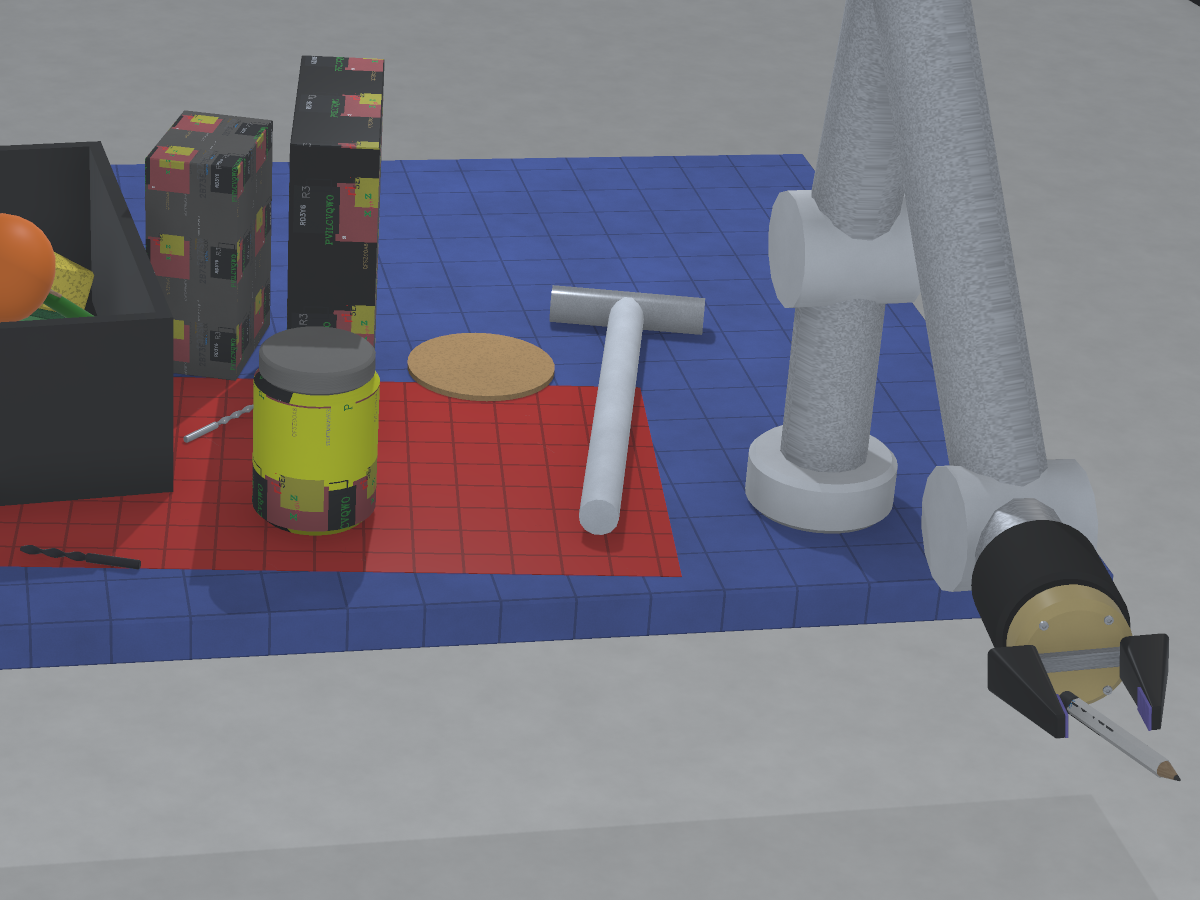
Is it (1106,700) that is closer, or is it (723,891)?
(723,891)

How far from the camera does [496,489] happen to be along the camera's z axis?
5.966 feet

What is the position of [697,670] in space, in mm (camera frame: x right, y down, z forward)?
(111, 250, 3230)

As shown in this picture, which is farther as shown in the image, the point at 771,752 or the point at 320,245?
the point at 771,752

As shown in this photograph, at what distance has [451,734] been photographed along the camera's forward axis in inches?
121.18

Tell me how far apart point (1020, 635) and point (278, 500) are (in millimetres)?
493

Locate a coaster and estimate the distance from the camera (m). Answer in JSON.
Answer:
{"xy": [480, 366], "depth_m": 1.971}

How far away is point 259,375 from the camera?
5.669ft

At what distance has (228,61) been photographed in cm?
494.4

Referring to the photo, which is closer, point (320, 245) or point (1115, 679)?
point (1115, 679)

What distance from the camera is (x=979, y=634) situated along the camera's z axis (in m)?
3.345

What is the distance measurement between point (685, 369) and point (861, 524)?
0.823 feet

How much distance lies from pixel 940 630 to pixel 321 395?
1754 millimetres

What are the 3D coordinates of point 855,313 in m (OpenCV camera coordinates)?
(0.156, -0.084, 1.745)

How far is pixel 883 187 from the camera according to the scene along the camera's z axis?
1698 millimetres

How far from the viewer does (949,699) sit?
321.0 centimetres

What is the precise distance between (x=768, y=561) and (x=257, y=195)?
1.468 ft

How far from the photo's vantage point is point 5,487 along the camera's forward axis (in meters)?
1.751
